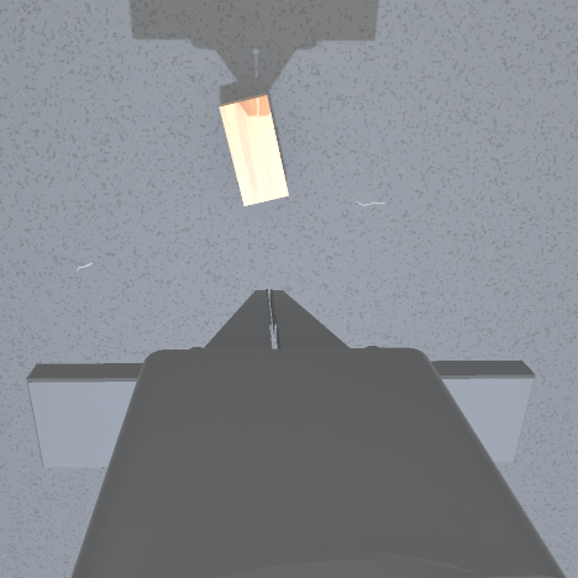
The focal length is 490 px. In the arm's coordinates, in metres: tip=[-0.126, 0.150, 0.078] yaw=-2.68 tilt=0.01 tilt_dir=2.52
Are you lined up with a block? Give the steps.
Block: at (255, 148)
Spot straight below the gripper: (258, 206)
Offset right in the image: about -0.002 m
Offset up in the image: about 0.031 m
Image right, in the arm's axes = (cos(yaw), sin(yaw)) = (cos(-2.68), sin(-2.68)) = (-0.895, -0.445)
Image up, in the arm's axes = (-sin(yaw), cos(yaw)) = (0.445, -0.895)
Move = offset right * image right + offset up * image up = -0.002 * (-0.895, -0.445) + 0.031 * (0.445, -0.895) = (0.016, -0.027) m
New position = tip + move = (-0.126, 0.150) + (0.016, -0.027) = (-0.110, 0.123) m
Distance to move = sqrt(0.016^2 + (-0.027)^2) = 0.031 m
Lined up (within 0.02 m)? 0.031 >= 0.02, so no
